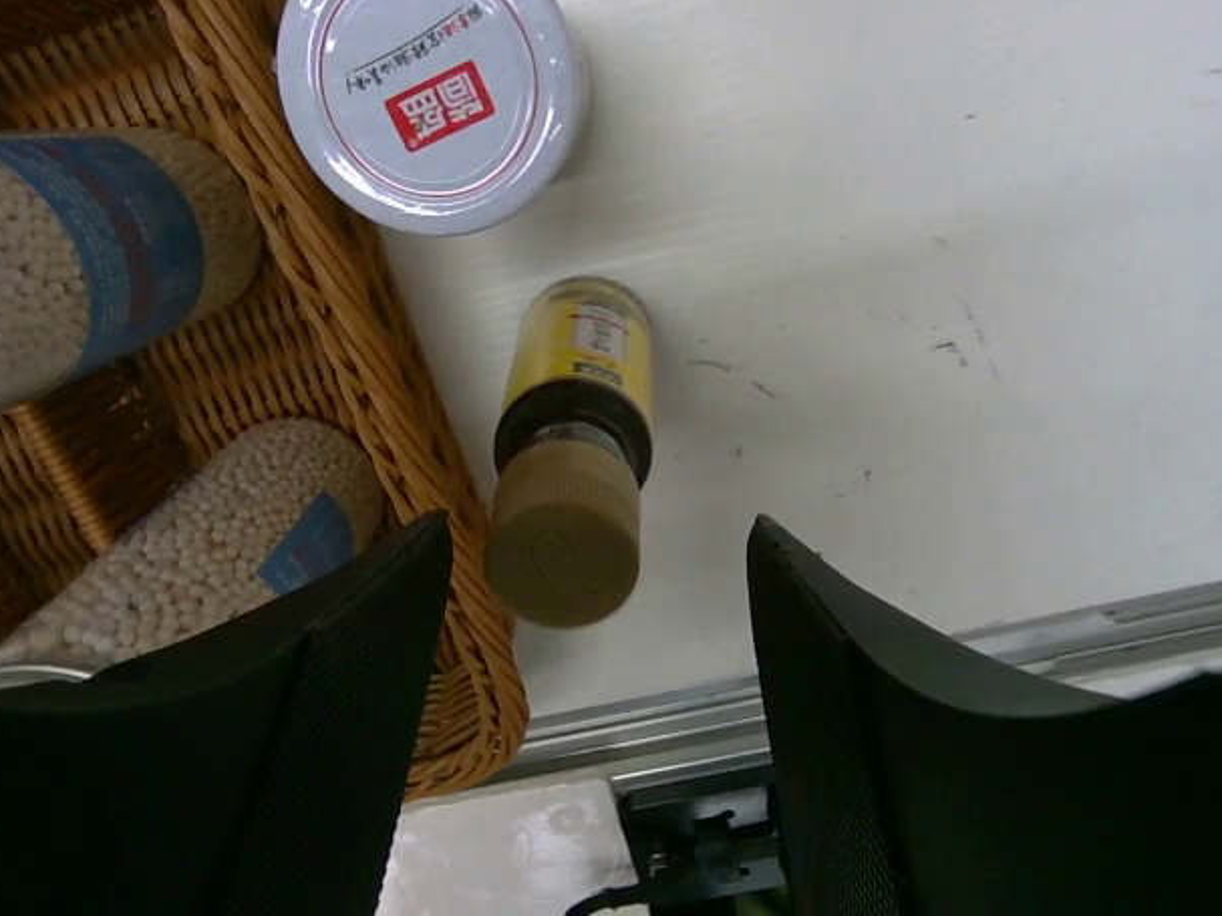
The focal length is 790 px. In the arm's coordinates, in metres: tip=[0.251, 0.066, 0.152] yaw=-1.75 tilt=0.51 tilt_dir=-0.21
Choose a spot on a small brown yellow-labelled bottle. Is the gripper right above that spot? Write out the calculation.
Small brown yellow-labelled bottle: pixel (574, 433)
Where the gripper would land: (597, 532)
Error right in the image ≈ -0.005 m
Error up in the image ≈ 0.013 m
Image right, in the arm's axes = (cos(yaw), sin(yaw)) = (cos(-1.75), sin(-1.75)) = (-0.178, -0.984)
Image up, in the arm's axes = (-sin(yaw), cos(yaw)) = (0.984, -0.178)
Move = error right × image right + error up × image up = -0.005 × (-0.178, -0.984) + 0.013 × (0.984, -0.178) = (0.014, 0.003) m
Goal = tip + move = (0.251, 0.066) + (0.014, 0.003) = (0.265, 0.069) m
Distance to move = √(0.014² + 0.003²) = 0.014 m
Lined up (within 0.02 m)? 0.014 < 0.02, so yes
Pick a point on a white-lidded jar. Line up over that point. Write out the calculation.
White-lidded jar: pixel (431, 71)
Where the gripper would land: (597, 532)
Error right in the image ≈ -0.034 m
Error up in the image ≈ 0.082 m
Image right, in the arm's axes = (cos(yaw), sin(yaw)) = (cos(-1.75), sin(-1.75)) = (-0.178, -0.984)
Image up, in the arm's axes = (-sin(yaw), cos(yaw)) = (0.984, -0.178)
Move = error right × image right + error up × image up = -0.034 × (-0.178, -0.984) + 0.082 × (0.984, -0.178) = (0.087, 0.019) m
Goal = tip + move = (0.251, 0.066) + (0.087, 0.019) = (0.338, 0.085) m
Distance to move = √(0.087² + 0.019²) = 0.089 m
Lined up to begin with (within 0.02 m)? 0.089 ≥ 0.02, so no
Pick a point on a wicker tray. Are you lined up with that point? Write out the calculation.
Wicker tray: pixel (103, 39)
Where the gripper would land: (597, 532)
Error right in the image ≈ -0.152 m
Error up in the image ≈ 0.097 m
Image right, in the arm's axes = (cos(yaw), sin(yaw)) = (cos(-1.75), sin(-1.75)) = (-0.178, -0.984)
Image up, in the arm's axes = (-sin(yaw), cos(yaw)) = (0.984, -0.178)
Move = error right × image right + error up × image up = -0.152 × (-0.178, -0.984) + 0.097 × (0.984, -0.178) = (0.123, 0.132) m
Goal = tip + move = (0.251, 0.066) + (0.123, 0.132) = (0.374, 0.198) m
Distance to move = √(0.123² + 0.132²) = 0.180 m
Lined up (within 0.02 m)? 0.180 ≥ 0.02, so no
